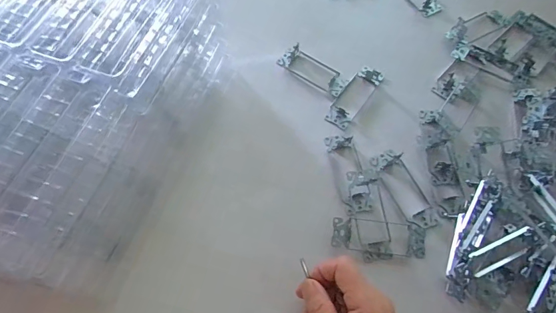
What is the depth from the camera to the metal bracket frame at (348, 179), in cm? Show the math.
Edges: (337, 135), (361, 212)
True span across the line of sight: about 10.0 cm
Span in the image = sqrt((361 - 337)^2 + (212 - 135)^2) = 81 px
Focal length: about 370 px
Depth = focal length * true span / span in the image = 370 * 10.0 / 81 = 45.7 cm
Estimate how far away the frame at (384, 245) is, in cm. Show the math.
Edges: (331, 237), (424, 247)
True span across the line of sight: about 10.7 cm
Span in the image = sqrt((424 - 331)^2 + (247 - 237)^2) = 94 px
Depth = focal length * true span / span in the image = 370 * 10.7 / 94 = 42.1 cm
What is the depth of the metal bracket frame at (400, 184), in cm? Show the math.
Edges: (384, 151), (428, 228)
True span across the line of sight: about 10.7 cm
Span in the image = sqrt((428 - 384)^2 + (228 - 151)^2) = 89 px
Depth = focal length * true span / span in the image = 370 * 10.7 / 89 = 44.5 cm
